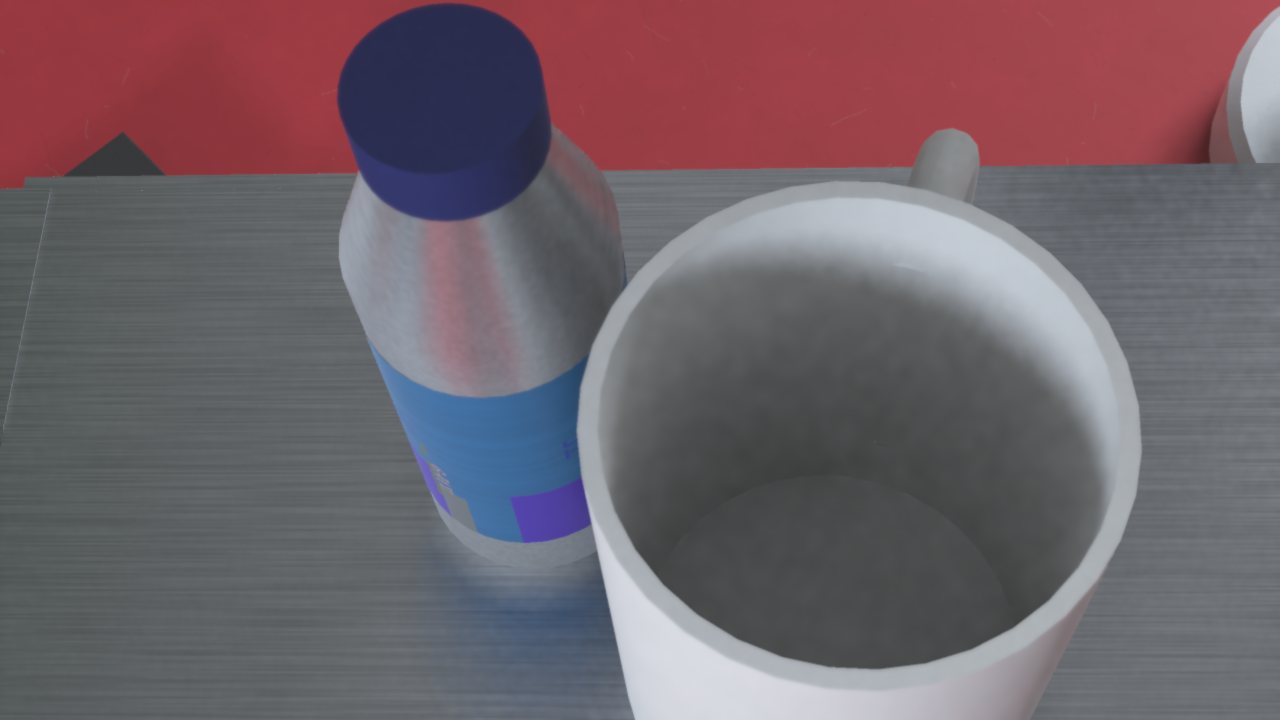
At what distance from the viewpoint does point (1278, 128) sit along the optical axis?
629 mm

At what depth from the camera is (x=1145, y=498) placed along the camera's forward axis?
14.67 inches

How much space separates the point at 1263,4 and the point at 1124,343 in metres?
0.362

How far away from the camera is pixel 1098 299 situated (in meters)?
0.394

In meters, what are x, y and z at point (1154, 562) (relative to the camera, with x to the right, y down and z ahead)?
(0.104, 0.041, 0.366)

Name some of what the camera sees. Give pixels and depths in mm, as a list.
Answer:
- bottle (478, 272): 276 mm

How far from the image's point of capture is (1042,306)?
0.277 metres

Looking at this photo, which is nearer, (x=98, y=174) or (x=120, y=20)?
(x=98, y=174)

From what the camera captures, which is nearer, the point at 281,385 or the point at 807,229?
the point at 807,229

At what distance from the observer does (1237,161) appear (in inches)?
24.77

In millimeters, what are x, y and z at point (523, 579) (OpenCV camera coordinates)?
(-24, 45, 372)

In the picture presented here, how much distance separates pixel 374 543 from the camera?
1.239 ft

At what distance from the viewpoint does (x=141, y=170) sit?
0.628 m

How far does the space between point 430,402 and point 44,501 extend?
0.123 meters

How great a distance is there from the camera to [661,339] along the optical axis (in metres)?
0.291

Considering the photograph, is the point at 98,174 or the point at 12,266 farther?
the point at 98,174

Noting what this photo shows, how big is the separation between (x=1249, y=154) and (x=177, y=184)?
0.381 metres
